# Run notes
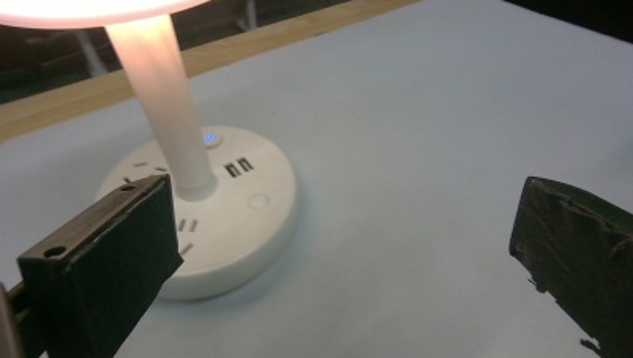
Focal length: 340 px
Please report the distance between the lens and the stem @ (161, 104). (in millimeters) 146 mm
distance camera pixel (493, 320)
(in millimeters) 180 mm
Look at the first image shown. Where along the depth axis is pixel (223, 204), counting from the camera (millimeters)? 189 mm
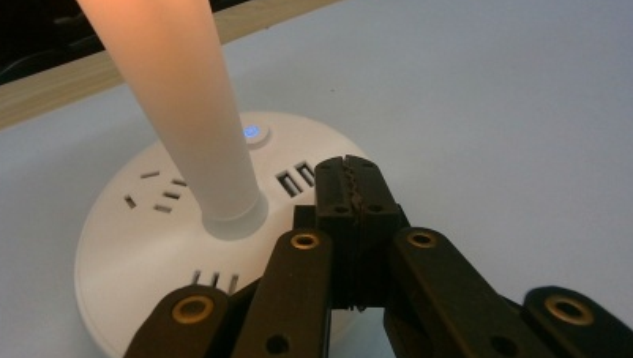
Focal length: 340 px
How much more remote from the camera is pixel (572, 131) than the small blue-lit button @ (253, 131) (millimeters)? 38 mm
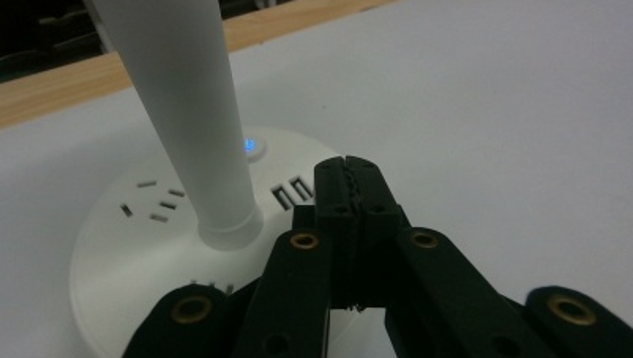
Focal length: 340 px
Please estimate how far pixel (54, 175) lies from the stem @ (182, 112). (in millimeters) 149 mm
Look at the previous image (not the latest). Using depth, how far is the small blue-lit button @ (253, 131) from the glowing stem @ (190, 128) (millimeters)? 67 mm
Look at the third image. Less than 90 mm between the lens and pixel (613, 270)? no
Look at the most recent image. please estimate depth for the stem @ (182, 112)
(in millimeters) 79 mm
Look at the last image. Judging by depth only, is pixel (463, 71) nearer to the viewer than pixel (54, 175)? no
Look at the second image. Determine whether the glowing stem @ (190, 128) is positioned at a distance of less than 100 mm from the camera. yes
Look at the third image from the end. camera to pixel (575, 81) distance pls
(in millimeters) 348 mm
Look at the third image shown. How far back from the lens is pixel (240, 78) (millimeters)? 241 mm
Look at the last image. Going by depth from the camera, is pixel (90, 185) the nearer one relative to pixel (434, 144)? yes
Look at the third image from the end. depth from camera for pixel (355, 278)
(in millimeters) 193 mm
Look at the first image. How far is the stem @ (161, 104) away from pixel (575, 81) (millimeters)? 393 mm
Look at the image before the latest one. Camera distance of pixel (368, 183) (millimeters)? 89 mm
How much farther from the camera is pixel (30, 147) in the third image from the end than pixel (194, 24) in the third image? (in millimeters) 188 mm
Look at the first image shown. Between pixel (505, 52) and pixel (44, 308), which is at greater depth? pixel (505, 52)
